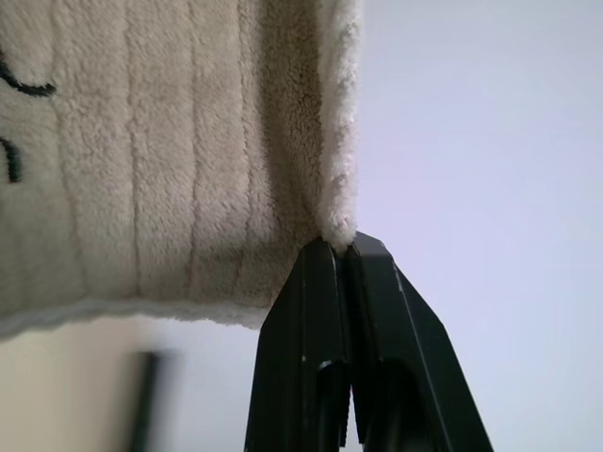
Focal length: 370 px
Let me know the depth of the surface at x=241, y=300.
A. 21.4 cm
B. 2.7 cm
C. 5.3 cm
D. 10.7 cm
D
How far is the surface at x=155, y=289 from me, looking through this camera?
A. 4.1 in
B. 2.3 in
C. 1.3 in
A
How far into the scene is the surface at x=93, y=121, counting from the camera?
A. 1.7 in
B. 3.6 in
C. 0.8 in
B
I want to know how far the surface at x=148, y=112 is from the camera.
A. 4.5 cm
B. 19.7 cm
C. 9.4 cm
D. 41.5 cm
C
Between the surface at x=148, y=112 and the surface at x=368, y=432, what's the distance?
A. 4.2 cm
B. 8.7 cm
B
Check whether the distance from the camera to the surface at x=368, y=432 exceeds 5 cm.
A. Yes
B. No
A
